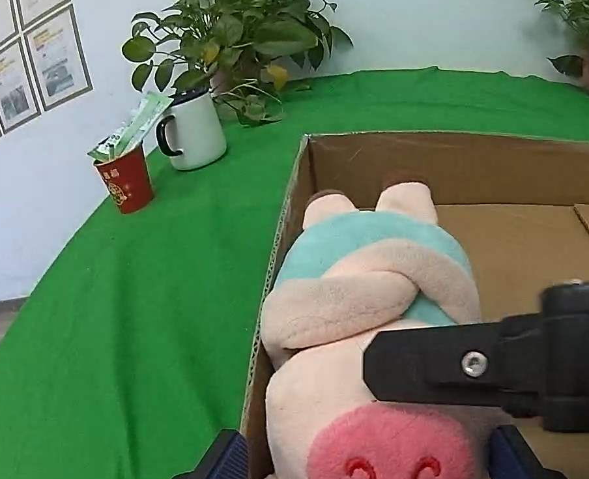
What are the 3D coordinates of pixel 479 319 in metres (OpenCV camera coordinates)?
(0.075, 0.031, 0.150)

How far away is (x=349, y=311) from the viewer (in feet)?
0.423

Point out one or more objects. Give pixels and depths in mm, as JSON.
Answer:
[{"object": "white mug", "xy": [193, 131], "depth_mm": 558}, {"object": "red cup", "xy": [125, 187], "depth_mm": 493}, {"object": "cardboard box", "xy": [496, 167], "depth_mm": 342}, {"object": "plush pig", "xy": [366, 395], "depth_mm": 100}, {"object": "potted plant", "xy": [236, 37], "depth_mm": 743}, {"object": "green table", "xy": [105, 363], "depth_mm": 286}]

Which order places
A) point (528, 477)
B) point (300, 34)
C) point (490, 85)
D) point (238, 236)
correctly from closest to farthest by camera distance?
1. point (528, 477)
2. point (238, 236)
3. point (300, 34)
4. point (490, 85)

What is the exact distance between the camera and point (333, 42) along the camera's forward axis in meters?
0.991

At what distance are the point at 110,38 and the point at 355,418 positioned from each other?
51.06 inches

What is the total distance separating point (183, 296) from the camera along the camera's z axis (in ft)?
1.100

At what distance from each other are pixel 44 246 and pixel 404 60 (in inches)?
60.12

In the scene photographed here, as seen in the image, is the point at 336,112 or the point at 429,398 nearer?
the point at 429,398

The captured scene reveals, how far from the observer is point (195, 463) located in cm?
20.1

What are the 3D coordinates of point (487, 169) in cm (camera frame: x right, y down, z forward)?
(17.7, -7.3, 34.5)

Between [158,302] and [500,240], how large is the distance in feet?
0.985

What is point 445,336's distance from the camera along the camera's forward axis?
0.081 metres

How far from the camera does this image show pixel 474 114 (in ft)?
2.092

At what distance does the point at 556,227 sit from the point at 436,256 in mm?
248

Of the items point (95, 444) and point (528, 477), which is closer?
point (528, 477)

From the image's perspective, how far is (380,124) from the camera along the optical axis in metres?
0.625

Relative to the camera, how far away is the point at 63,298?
0.382 m
